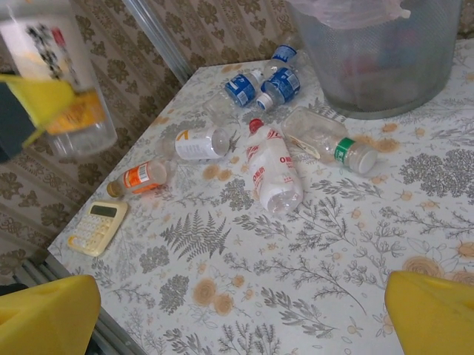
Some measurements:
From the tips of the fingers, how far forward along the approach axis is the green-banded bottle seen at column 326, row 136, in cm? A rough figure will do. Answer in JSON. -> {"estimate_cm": 36}
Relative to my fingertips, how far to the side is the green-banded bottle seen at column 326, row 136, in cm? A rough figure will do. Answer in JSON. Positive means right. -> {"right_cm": 14}
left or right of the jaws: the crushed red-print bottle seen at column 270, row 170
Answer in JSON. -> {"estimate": "right"}
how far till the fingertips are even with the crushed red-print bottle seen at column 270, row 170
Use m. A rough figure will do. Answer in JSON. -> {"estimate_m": 0.36}
